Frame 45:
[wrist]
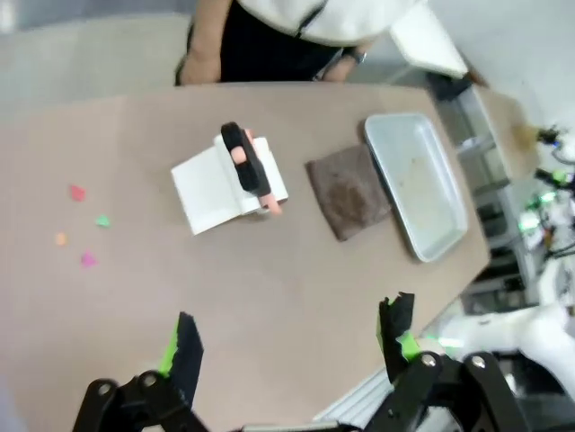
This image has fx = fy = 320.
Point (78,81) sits 43.5 inches from the camera.
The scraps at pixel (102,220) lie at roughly 15.1 inches from the camera.
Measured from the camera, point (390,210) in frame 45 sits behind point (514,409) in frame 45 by 24.6 inches.
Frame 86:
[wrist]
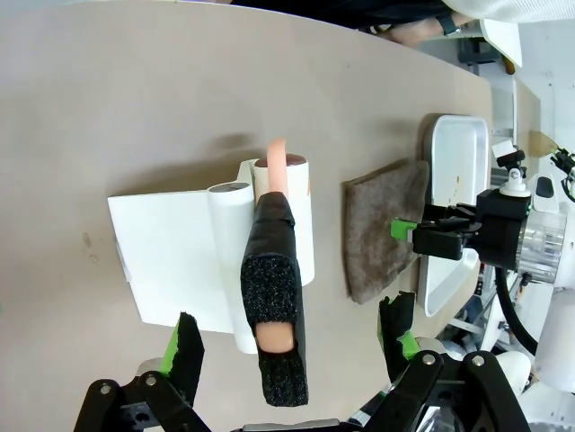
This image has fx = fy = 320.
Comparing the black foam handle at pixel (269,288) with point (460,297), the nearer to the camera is the black foam handle at pixel (269,288).
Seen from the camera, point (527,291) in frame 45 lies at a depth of 67.0 inches.
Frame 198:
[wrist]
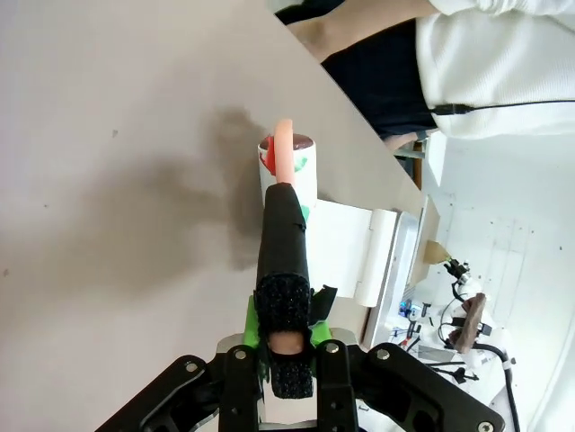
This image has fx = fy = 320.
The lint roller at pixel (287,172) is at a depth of 7.8 inches.
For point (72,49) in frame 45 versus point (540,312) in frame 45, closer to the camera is point (540,312) in frame 45.
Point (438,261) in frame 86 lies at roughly 24.1 inches from the camera.
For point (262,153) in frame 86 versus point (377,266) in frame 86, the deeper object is point (377,266) in frame 86.
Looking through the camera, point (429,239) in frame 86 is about 12.8 inches away.
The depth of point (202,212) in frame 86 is 7.4 inches.
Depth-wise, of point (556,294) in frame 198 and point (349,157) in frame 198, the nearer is point (349,157) in frame 198.
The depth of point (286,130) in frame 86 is 11.6 inches.
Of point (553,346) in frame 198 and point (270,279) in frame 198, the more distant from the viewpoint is point (553,346) in frame 198.
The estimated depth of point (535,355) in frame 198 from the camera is 120.4 inches.
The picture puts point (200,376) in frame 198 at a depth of 3.6 inches.
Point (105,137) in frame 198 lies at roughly 6.0 inches from the camera.
